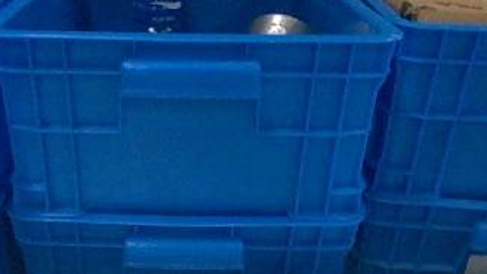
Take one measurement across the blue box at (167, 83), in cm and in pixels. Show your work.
Actual size ≈ 29.2 cm
Endpoints: (1, 83), (379, 85)
Apparent size = √((379 − 1)² + (85 − 83)²) = 378 px
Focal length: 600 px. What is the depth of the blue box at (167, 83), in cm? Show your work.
Distance = focal length × actual size ÷ apparent size = 600 × 29.2 ÷ 378 = 46.3 cm
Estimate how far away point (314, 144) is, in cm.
48.7
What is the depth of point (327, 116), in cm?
47.4
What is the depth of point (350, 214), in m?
0.523
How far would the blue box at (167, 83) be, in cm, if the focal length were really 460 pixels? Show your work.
Distance = focal length × actual size ÷ apparent size = 460 × 29.2 ÷ 378 = 35.5 cm
